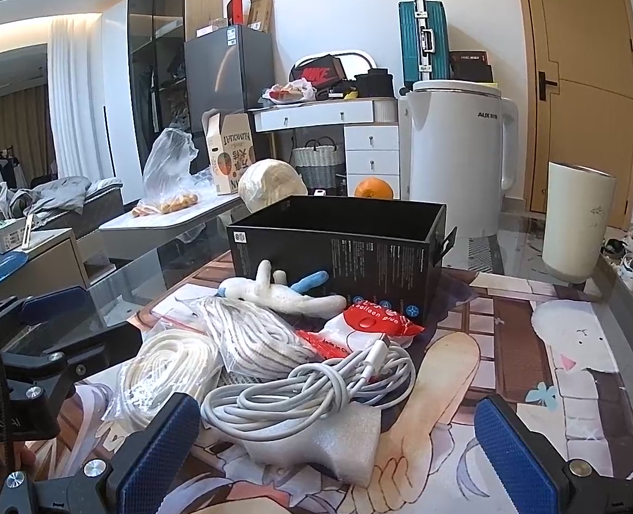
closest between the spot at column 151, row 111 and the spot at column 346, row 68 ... the spot at column 346, row 68
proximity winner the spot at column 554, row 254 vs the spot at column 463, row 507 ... the spot at column 463, row 507
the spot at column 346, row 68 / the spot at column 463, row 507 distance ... 2.56 metres
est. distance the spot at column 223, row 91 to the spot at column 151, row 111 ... 0.91 metres
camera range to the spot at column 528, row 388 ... 0.17 metres
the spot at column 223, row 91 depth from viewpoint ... 2.15 metres
